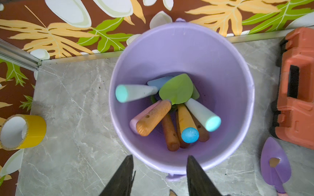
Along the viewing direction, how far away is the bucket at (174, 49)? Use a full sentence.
Looking through the camera, the bucket at (174, 49) is about 23.0 centimetres away.
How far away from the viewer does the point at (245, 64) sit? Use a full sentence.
The point at (245, 64) has a depth from the camera of 16.9 centimetres.
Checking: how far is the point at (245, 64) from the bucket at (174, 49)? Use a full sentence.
The direct distance between the point at (245, 64) and the bucket at (174, 49) works out to 11.8 centimetres.
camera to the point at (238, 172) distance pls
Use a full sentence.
Judging by eye, the point at (238, 172) is 29.8 centimetres from the camera.
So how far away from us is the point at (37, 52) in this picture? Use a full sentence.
Seen from the camera, the point at (37, 52) lies at a depth of 42.1 centimetres.
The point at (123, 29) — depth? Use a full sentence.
The point at (123, 29) is at a depth of 34.2 centimetres.
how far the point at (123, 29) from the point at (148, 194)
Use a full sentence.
The distance from the point at (123, 29) to the point at (148, 194) is 41.9 centimetres.
